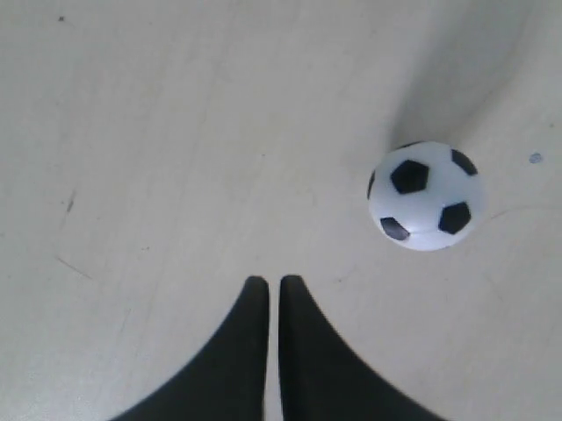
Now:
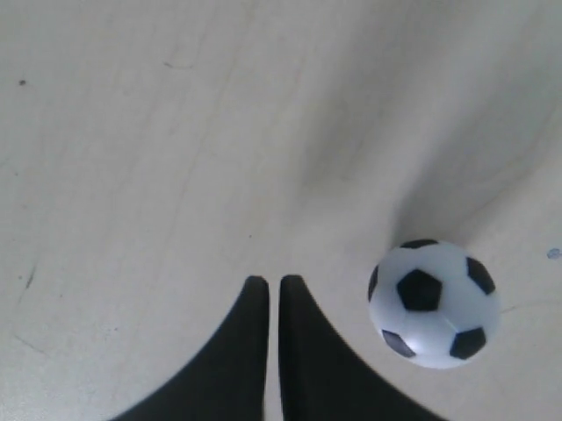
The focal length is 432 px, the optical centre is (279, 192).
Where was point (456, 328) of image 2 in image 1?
[443, 203]
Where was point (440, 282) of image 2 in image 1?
[427, 167]
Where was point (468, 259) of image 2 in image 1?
[453, 150]
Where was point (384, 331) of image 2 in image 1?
[382, 220]
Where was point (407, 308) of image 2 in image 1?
[399, 191]
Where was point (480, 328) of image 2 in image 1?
[464, 203]
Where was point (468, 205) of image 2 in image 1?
[452, 115]
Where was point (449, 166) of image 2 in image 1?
[431, 78]
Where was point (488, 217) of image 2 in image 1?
[472, 126]
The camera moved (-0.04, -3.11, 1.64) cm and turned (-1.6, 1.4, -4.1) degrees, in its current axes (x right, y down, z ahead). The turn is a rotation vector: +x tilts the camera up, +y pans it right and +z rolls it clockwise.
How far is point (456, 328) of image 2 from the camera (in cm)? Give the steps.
Same point in image 1: (443, 203)
Lens distortion: small
With the camera's turn undone = (443, 203) rotated by (1.6, -1.4, 4.1) degrees = (430, 202)
Parallax in y = 202 - 328 = -126 px
Pixels from centre = 202 - 192 = 10 px
Depth = (focal length * move down - pixels from centre * move ahead) / parallax = (432 * (-3.11) - 10 * 1.64) / (-126) = (-1343.52 - 16.4) / (-126) = -1359.92 / (-126) = 10.8 cm
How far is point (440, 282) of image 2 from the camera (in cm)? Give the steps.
Same point in image 1: (427, 167)
Lens distortion: small
With the camera's turn undone = (427, 167) rotated by (1.6, -1.4, 4.1) degrees = (417, 165)
Parallax in y = 165 - 282 = -117 px
Pixels from centre = 165 - 192 = -27 px
Depth = (focal length * move down - pixels from centre * move ahead) / parallax = (432 * (-3.11) - (-27) * 1.64) / (-117) = (-1343.52 - (-44.28)) / (-117) = -1299.24 / (-117) = 11.1 cm
